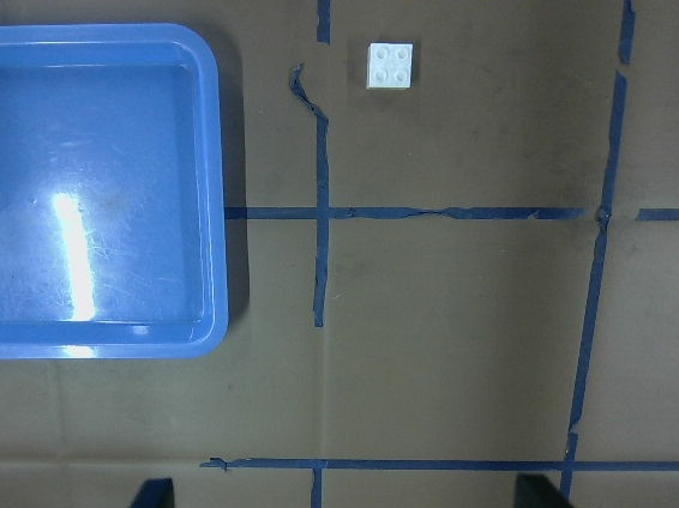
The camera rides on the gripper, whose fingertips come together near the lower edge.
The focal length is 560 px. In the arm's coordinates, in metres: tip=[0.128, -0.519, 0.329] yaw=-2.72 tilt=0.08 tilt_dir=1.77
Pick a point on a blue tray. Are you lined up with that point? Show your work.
Blue tray: at (70, 239)
Where the gripper would land: (320, 282)
Error right in the picture ≈ -0.215 m
Error up in the picture ≈ 0.043 m
Picture right, in the arm's axes = (cos(yaw), sin(yaw)) = (cos(-2.72), sin(-2.72)) = (-0.912, -0.409)
Picture up, in the arm's axes = (-sin(yaw), cos(yaw)) = (0.409, -0.912)
Move = error right × picture right + error up × picture up = -0.215 × (-0.912, -0.409) + 0.043 × (0.409, -0.912) = (0.214, 0.049) m
Target = tip + move = (0.128, -0.519) + (0.214, 0.049) = (0.342, -0.470) m
Distance to move = √(0.214² + 0.049²) = 0.220 m
Lined up (within 0.02 m)? 0.220 ≥ 0.02, so no
